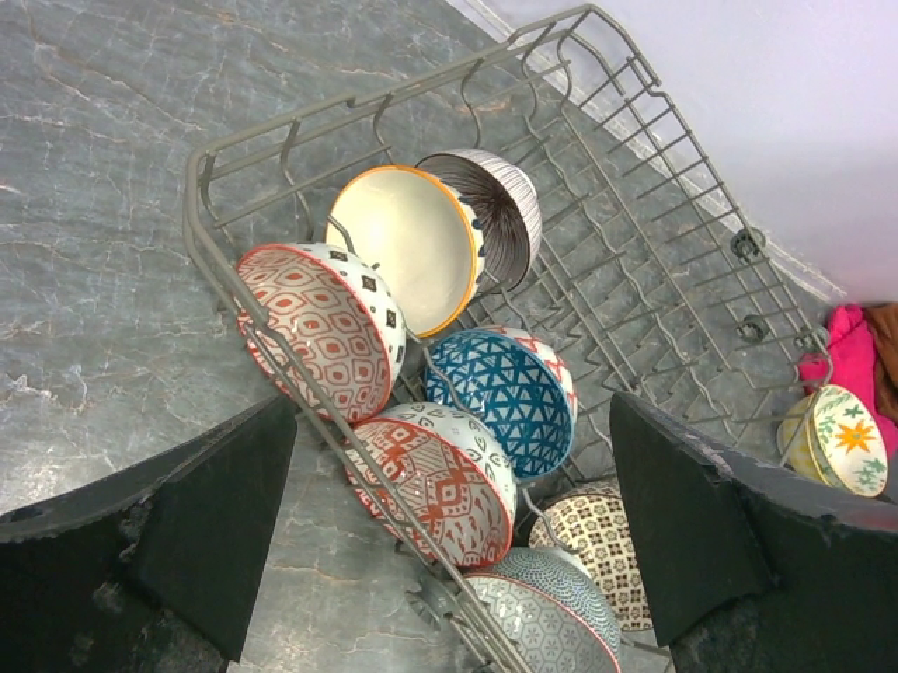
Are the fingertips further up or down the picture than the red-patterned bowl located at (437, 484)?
In the picture, the fingertips appear further up.

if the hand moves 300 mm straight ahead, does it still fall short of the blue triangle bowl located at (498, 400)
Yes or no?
no

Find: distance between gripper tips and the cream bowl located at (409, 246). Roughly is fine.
roughly 231 mm

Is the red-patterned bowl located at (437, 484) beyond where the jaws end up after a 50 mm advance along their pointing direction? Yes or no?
yes

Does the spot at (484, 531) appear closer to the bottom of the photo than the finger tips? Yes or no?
Yes.

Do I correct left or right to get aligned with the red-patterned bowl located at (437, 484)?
Left, no doubt.

